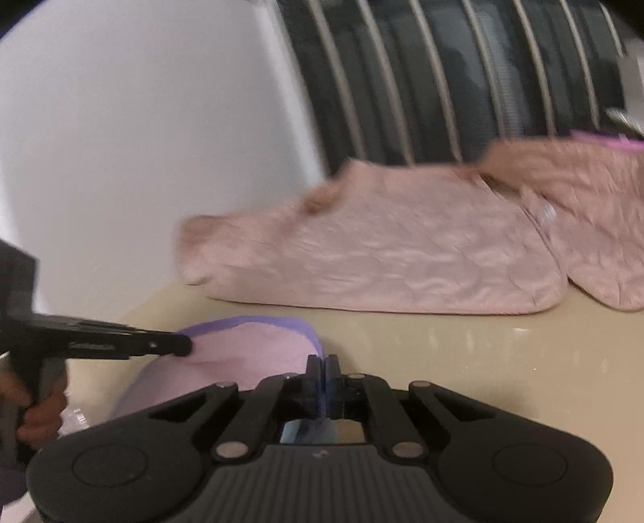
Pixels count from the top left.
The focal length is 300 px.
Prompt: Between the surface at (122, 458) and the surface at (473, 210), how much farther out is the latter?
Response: about 16.3 inches

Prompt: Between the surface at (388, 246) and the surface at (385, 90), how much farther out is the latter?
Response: about 9.1 inches

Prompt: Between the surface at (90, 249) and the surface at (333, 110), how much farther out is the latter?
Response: about 13.4 inches

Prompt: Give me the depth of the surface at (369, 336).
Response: about 10.6 inches

